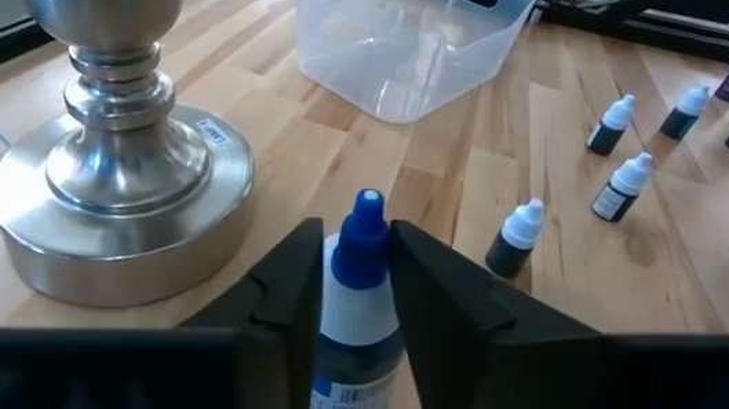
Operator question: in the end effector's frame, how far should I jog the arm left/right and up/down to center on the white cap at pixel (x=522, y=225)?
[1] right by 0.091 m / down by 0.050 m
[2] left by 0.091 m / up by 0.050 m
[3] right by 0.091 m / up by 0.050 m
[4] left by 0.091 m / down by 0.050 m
1
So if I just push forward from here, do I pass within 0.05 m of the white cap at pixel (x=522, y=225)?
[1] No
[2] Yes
1
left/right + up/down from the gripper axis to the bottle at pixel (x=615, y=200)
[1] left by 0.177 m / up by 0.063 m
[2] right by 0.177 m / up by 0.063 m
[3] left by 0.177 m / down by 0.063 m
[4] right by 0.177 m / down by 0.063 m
4
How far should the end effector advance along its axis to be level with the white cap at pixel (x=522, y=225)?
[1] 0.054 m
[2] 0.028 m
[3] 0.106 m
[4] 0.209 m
3
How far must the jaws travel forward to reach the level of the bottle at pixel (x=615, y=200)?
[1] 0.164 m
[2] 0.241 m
1
